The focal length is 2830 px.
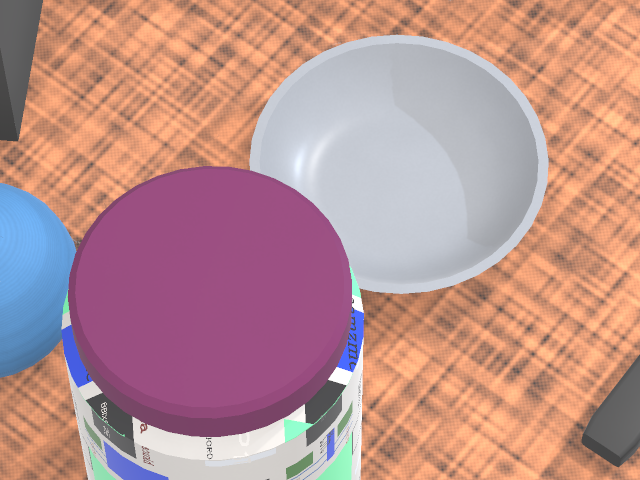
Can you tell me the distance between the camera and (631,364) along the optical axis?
822 mm

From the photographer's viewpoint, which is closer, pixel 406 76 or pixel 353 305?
pixel 353 305

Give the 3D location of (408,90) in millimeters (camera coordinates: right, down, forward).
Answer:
(27, -45, 859)

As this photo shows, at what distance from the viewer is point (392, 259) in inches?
32.85

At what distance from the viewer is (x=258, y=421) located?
695 millimetres

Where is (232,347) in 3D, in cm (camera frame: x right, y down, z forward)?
(-2.1, 2.6, 69.5)

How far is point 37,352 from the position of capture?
31.28 inches

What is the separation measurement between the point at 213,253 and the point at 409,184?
15.0 cm

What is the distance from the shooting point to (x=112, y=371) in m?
0.692

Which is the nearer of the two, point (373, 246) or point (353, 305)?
point (353, 305)

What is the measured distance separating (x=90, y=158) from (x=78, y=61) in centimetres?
3.5

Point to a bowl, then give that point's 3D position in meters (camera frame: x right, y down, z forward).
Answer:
[408,158], at (0.027, -0.024, 0.851)

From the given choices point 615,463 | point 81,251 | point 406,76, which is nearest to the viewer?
point 81,251

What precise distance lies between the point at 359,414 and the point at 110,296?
0.282ft

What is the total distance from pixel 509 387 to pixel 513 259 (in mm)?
42

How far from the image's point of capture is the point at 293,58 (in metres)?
0.873

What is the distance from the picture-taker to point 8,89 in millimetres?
832

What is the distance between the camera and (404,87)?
859mm
